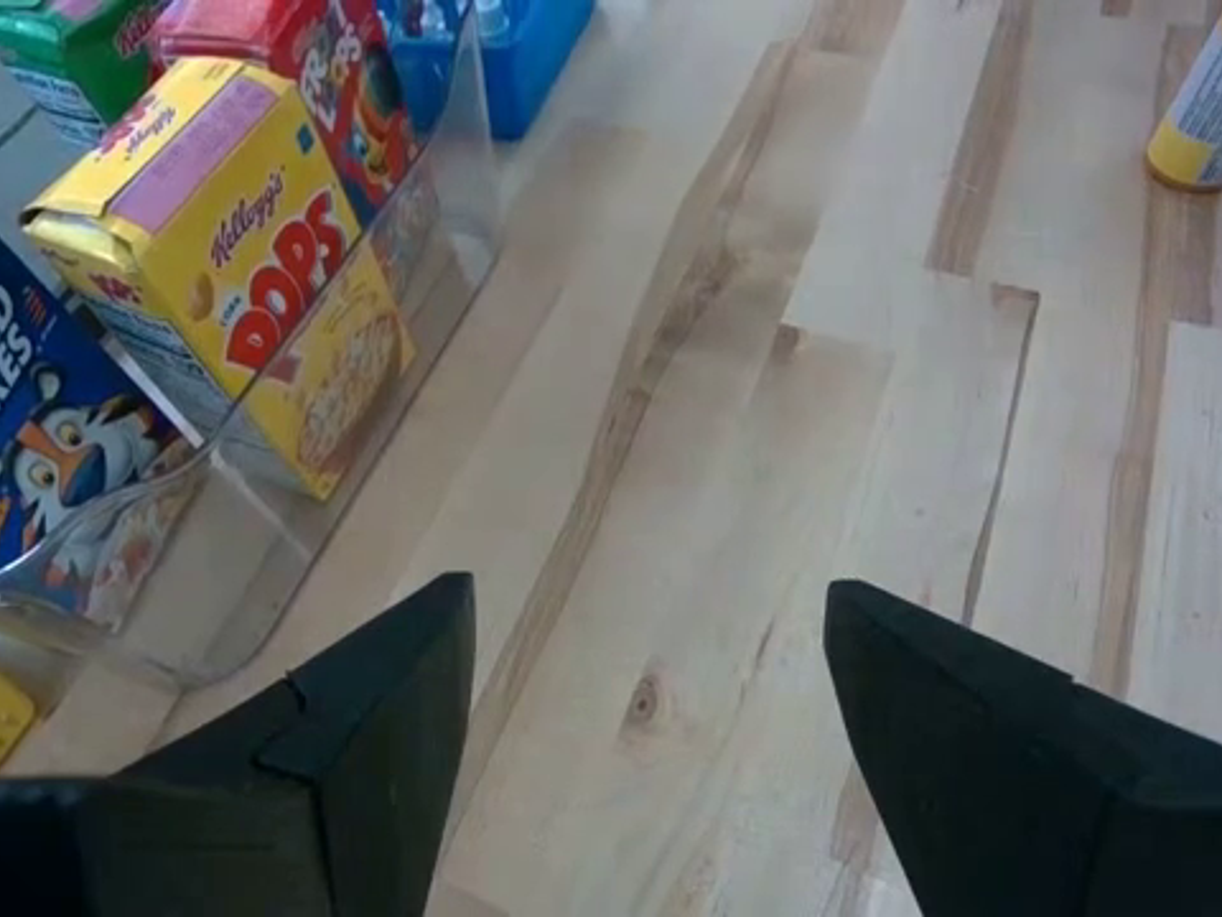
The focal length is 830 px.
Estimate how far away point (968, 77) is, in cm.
37.6
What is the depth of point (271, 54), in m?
0.24
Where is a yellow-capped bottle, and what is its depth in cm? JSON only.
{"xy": [1213, 149], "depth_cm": 30.9}
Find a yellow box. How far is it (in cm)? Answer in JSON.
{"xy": [194, 227], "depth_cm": 20.7}
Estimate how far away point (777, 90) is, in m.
0.39
